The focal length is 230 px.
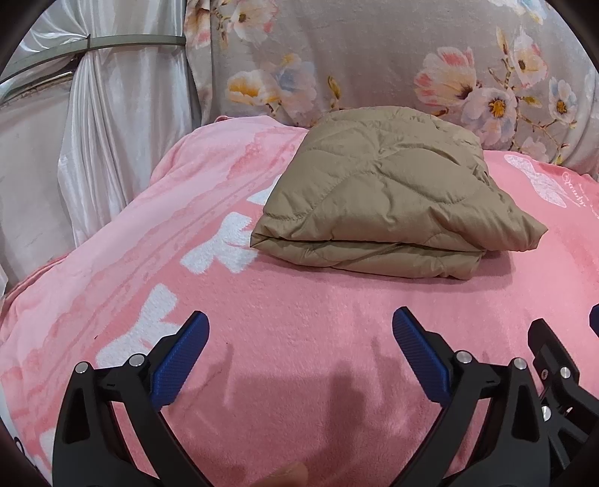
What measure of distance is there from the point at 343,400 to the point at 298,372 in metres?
0.04

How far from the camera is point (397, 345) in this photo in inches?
5.45

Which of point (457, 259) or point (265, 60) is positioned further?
point (265, 60)

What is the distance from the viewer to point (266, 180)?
41.6 cm

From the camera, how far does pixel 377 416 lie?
0.331 feet

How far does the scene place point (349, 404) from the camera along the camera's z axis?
0.364ft

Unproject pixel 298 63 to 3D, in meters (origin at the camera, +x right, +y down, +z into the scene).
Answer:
(-0.003, -0.482, 0.482)

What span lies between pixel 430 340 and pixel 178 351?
0.10 m

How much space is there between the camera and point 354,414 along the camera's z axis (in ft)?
0.34

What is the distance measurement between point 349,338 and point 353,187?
4.45 inches

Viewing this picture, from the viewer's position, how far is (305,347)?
149 millimetres

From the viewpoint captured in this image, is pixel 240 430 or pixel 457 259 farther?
pixel 457 259

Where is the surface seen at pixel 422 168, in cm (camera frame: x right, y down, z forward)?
(10.4, -6.4, 16.8)

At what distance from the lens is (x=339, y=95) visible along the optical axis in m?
0.52

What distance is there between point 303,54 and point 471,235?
595mm

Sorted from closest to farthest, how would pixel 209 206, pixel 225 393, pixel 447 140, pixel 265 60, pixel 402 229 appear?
1. pixel 225 393
2. pixel 402 229
3. pixel 447 140
4. pixel 209 206
5. pixel 265 60

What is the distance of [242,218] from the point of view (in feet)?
0.99

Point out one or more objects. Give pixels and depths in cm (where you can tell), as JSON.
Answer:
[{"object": "white curtain", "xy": [94, 150]}, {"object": "pink blanket", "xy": [300, 300], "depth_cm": 18.4}, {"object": "jacket", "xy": [382, 195], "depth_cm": 16.3}]
